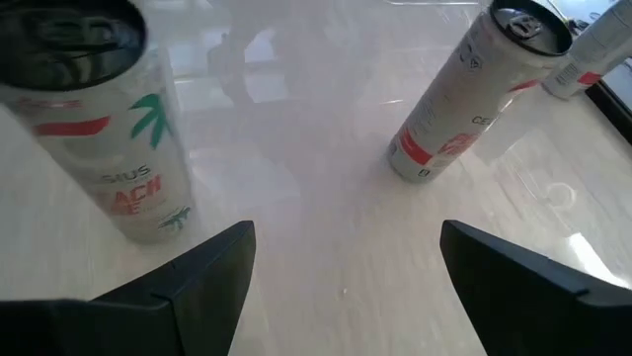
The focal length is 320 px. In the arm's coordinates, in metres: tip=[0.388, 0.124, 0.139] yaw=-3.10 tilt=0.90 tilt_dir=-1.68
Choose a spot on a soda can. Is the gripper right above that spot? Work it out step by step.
Soda can: pixel (602, 45)
Where the gripper would land: (299, 301)
Offset right in the image ≈ 0.333 m
Offset up in the image ≈ 0.275 m
Image right, in the arm's axes = (cos(yaw), sin(yaw)) = (cos(-3.10), sin(-3.10)) = (-0.999, -0.042)
Image up, in the arm's axes = (-sin(yaw), cos(yaw)) = (0.042, -0.999)
Move = offset right × image right + offset up × image up = 0.333 × (-0.999, -0.042) + 0.275 × (0.042, -0.999) = (-0.321, -0.289) m
Target = tip + move = (0.388, 0.124) + (-0.321, -0.289) = (0.067, -0.165) m
Length of the move = √((-0.321)² + (-0.289)²) = 0.432 m
Lined up (within 0.02 m)? 0.432 ≥ 0.02, so no
